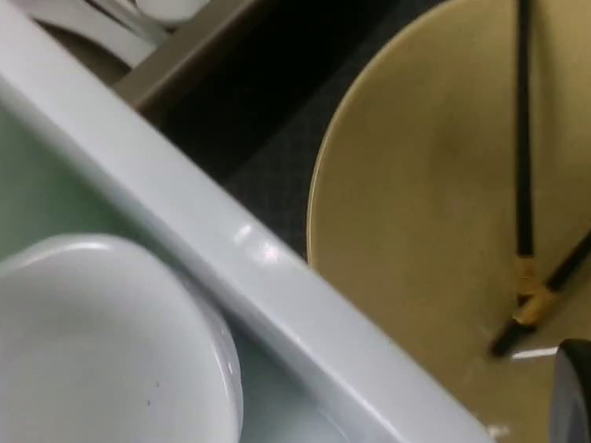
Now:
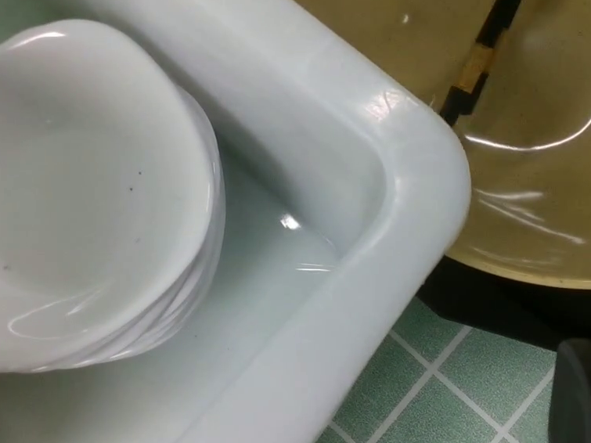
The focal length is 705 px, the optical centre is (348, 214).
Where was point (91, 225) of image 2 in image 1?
[107, 437]
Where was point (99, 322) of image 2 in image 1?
out of view
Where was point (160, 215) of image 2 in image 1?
[179, 435]
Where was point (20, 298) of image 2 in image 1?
out of view
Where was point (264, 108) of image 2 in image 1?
[294, 354]
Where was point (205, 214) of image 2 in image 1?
out of view
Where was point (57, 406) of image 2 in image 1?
out of view
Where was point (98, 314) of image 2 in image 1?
out of view
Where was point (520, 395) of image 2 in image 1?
out of view
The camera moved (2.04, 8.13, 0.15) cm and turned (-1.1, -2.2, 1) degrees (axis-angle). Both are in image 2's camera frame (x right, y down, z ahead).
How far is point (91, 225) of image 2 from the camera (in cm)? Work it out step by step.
In image 1: (107, 437)
Lens distortion: small
Corrected for the turn = (107, 437) rotated by (1.1, 2.2, -1) degrees = (142, 423)
Disparity in y = 423 - 225 = 198 px
Pixels from centre = 423 - 214 = 209 px
Depth = (focal length * move down - pixels from centre * move ahead) / disparity = (705 * 8.13 - 209 * 0.15) / 198 = (5731.65 - 31.35) / 198 = 5700.3 / 198 = 28.8 cm
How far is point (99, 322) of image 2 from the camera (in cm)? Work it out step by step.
In image 1: out of view, so can't triangulate
Depth ~ 26.6 cm
